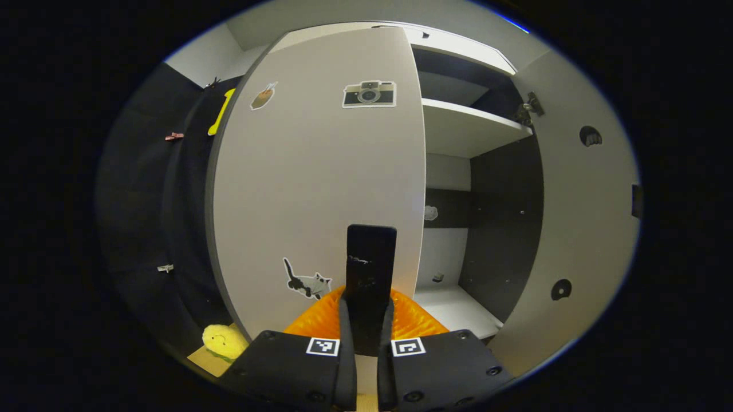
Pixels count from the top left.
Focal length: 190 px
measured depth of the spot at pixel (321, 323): 86 mm
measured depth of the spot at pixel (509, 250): 284 mm
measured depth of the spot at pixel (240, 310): 190 mm
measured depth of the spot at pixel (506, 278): 272 mm
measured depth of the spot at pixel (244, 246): 180 mm
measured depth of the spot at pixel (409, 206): 159 mm
